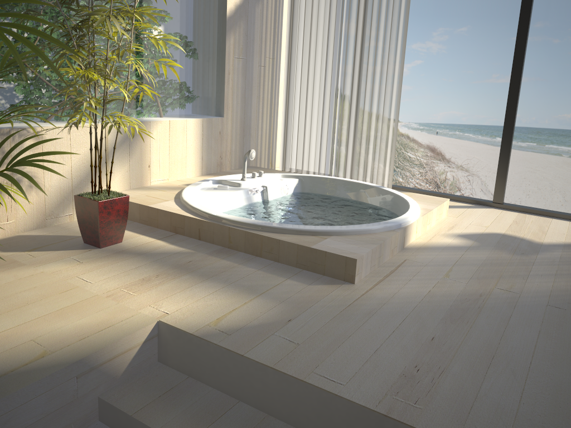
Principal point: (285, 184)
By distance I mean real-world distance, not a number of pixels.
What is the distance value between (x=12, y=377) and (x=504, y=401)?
4.90 ft

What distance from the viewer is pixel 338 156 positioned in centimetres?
456

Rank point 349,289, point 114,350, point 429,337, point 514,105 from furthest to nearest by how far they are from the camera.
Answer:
point 514,105
point 349,289
point 429,337
point 114,350

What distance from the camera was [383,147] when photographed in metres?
4.34

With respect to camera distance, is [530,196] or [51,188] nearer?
[51,188]

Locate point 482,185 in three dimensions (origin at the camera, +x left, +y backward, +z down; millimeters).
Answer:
(-5439, -13660, 40)

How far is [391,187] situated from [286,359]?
113 inches

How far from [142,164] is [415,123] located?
1136cm

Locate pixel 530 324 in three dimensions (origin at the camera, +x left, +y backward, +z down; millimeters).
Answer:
(-997, -2013, 570)

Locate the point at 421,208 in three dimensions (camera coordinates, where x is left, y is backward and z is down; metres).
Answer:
(-0.92, -3.33, 0.16)

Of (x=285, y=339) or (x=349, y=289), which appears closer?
(x=285, y=339)

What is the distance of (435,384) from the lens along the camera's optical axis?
1.57m

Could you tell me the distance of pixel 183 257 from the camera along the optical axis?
2.54m

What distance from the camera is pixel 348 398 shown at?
4.83 ft

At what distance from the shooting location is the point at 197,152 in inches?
155

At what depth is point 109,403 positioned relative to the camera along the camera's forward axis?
65.2 inches

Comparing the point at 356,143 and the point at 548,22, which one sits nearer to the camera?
the point at 356,143

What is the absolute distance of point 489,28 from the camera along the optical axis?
12.9 m

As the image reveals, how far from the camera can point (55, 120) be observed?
2926 millimetres

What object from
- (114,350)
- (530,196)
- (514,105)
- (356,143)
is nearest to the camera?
(114,350)

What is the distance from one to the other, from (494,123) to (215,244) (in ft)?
40.2

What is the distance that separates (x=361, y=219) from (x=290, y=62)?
6.52 ft

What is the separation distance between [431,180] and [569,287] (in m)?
11.9
